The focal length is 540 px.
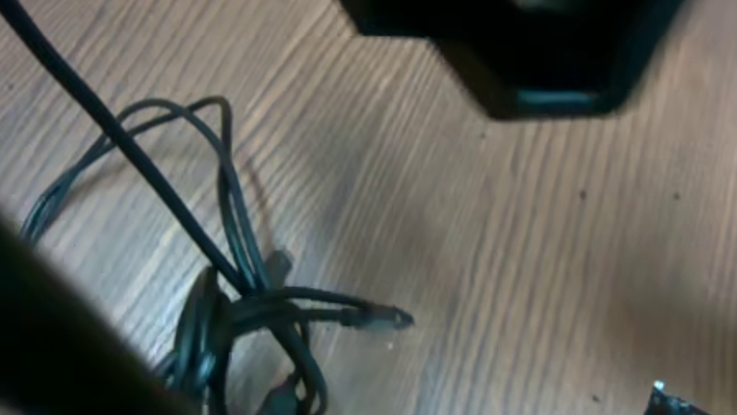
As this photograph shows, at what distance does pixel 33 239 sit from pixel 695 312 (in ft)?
1.276

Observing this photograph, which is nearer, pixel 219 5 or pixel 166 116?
pixel 166 116

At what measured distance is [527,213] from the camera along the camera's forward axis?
33.4cm

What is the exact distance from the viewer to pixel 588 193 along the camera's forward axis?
344mm

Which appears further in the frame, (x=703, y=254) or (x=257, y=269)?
(x=703, y=254)

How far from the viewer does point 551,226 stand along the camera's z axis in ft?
1.089

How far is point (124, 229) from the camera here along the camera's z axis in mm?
304

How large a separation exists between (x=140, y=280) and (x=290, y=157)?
4.34 inches

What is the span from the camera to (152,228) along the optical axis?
306mm

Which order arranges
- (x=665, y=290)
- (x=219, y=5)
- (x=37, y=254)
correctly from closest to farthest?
1. (x=37, y=254)
2. (x=665, y=290)
3. (x=219, y=5)

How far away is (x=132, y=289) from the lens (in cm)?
29.2

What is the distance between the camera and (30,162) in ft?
1.029

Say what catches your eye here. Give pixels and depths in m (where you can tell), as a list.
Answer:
- cables (232, 318)
- wooden table (571, 261): 0.325 m

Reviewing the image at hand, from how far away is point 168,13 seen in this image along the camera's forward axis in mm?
362

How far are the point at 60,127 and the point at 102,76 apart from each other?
0.135ft

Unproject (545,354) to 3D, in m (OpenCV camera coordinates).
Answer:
(0.102, 0.085, 0.301)

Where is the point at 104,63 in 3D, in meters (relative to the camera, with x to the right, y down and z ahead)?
(-0.164, -0.090, 0.343)

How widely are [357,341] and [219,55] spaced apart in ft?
0.668
